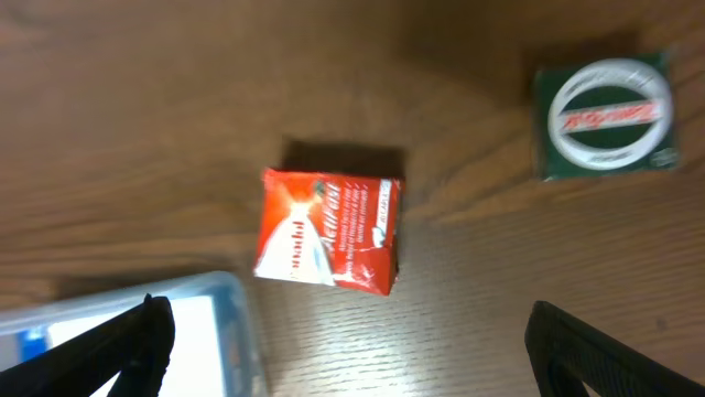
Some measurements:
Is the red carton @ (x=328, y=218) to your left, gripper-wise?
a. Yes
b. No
a.
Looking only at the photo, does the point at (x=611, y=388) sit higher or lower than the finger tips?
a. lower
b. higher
a.
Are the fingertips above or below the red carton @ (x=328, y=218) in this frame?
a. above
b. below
b.
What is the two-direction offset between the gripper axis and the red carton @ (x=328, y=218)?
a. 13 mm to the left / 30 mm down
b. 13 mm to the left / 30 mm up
a.
